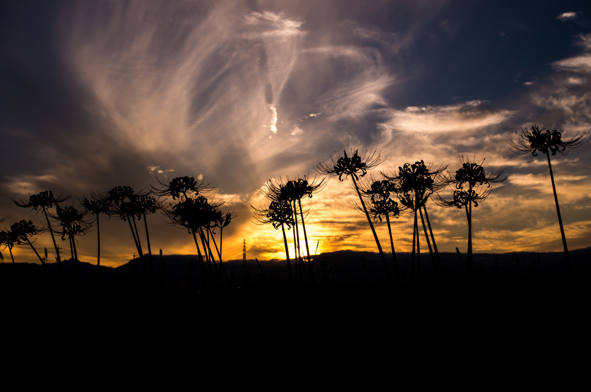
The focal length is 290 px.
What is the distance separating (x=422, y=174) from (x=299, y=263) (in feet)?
36.3

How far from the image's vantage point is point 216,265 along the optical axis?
19.8 metres

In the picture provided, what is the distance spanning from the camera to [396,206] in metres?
23.6

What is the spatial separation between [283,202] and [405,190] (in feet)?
30.7

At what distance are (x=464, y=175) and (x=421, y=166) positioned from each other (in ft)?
9.27

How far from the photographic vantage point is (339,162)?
19.8m

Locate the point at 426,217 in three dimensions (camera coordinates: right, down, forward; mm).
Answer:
(10741, 1723, 23953)

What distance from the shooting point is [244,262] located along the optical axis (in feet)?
117

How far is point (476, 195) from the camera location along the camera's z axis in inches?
820

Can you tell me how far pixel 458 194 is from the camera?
21.5 m

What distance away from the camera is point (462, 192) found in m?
21.2

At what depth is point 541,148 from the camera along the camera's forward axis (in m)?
20.1

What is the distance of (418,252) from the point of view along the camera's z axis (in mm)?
24156

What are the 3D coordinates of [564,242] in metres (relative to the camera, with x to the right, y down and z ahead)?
(18.88, 3.27, 20.58)

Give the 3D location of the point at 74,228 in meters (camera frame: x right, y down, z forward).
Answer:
(-22.40, 3.30, 29.64)
